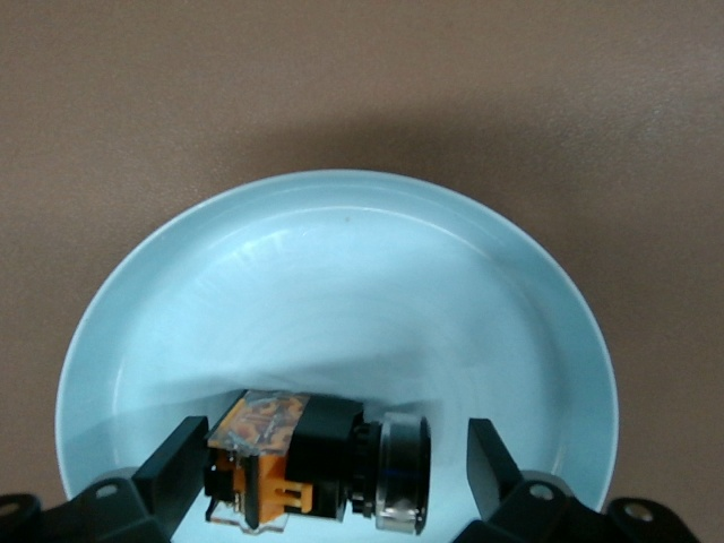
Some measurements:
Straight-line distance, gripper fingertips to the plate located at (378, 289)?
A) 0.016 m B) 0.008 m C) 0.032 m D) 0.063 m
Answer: D
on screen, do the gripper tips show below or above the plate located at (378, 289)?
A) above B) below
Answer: B
